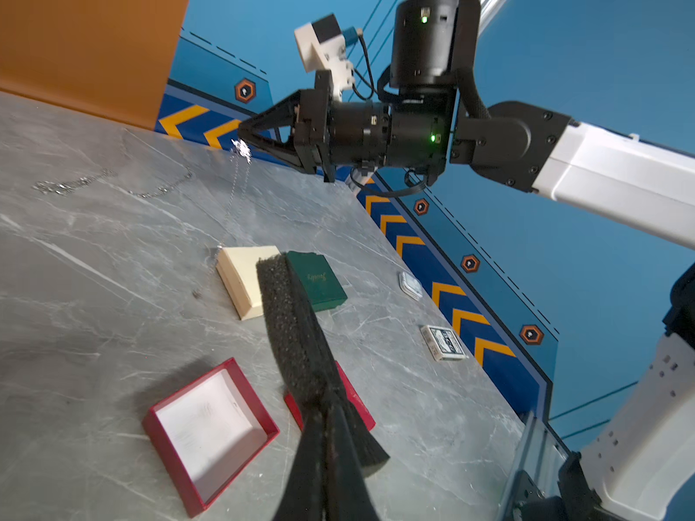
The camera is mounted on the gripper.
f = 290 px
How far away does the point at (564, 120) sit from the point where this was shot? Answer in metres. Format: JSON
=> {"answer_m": 0.233}
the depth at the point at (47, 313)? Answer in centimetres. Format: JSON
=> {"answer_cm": 23.4}
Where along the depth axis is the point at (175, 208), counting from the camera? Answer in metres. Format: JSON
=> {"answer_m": 0.400}
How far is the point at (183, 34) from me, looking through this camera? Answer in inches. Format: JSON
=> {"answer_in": 17.0}
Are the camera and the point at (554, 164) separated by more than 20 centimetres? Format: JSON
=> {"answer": true}
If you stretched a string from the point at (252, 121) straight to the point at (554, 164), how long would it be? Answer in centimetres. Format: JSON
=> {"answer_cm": 27.6}
